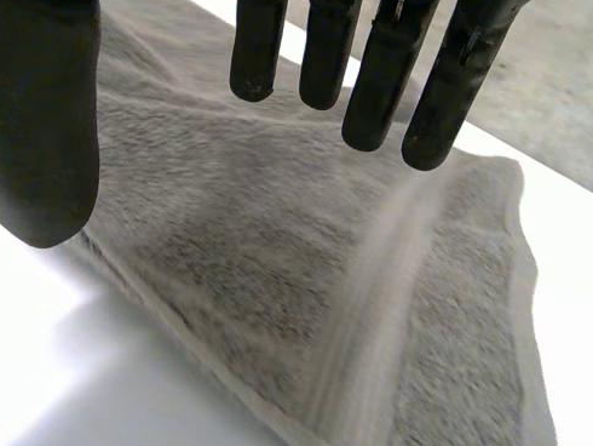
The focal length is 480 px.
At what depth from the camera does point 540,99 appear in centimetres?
59.1

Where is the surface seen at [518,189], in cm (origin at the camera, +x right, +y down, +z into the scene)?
(23.6, -3.6, 52.5)

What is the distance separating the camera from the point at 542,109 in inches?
23.35

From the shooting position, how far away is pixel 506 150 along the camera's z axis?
0.600 m

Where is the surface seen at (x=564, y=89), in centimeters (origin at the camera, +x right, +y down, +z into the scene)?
(31.5, -15.8, 57.6)

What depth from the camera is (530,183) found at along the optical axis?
0.548m

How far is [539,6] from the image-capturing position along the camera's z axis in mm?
556

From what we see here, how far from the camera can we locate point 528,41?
1.883 feet

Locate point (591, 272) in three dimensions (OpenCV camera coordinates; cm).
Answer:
(27.0, 4.5, 45.9)

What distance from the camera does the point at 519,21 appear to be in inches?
22.38

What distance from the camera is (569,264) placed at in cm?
45.8

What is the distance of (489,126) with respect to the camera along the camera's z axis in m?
0.625
